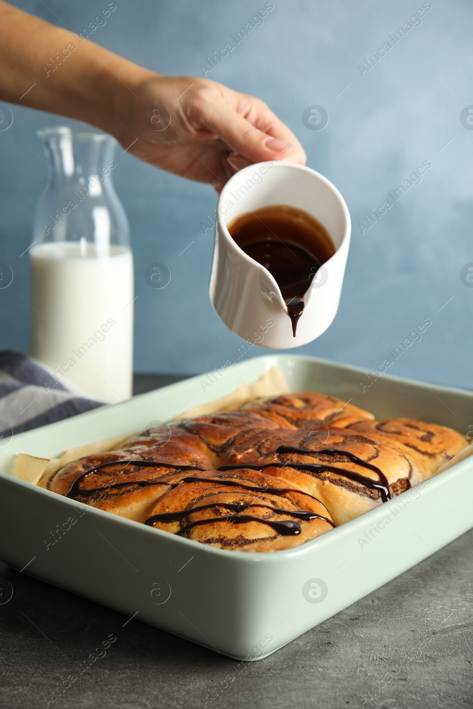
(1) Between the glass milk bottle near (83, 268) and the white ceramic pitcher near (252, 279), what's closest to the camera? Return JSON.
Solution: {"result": "white ceramic pitcher"}
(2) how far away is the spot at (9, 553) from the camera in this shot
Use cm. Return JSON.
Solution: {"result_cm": 54.7}
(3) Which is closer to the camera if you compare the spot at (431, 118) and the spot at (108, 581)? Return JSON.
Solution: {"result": "spot at (108, 581)"}
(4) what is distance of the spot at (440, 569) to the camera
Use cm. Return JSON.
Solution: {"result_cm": 57.8}
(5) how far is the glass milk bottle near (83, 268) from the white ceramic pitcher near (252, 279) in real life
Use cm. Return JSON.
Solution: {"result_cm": 29.6}
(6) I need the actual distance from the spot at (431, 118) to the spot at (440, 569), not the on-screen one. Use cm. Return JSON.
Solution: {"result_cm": 66.2}
